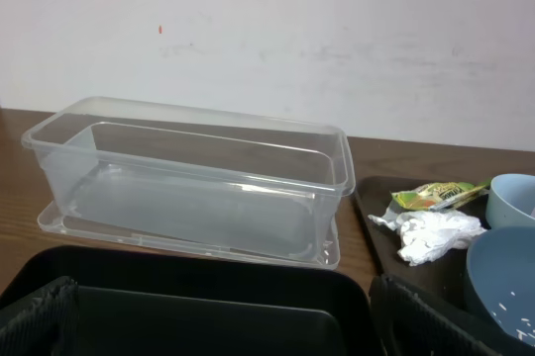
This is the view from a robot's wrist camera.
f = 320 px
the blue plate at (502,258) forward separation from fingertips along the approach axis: 17.0 centimeters
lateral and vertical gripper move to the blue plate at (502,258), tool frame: 26.7 centimeters right, 13.0 centimeters down
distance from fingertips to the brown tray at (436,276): 30.6 centimeters
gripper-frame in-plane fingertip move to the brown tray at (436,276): 20.8 centimeters right, 15.1 centimeters down
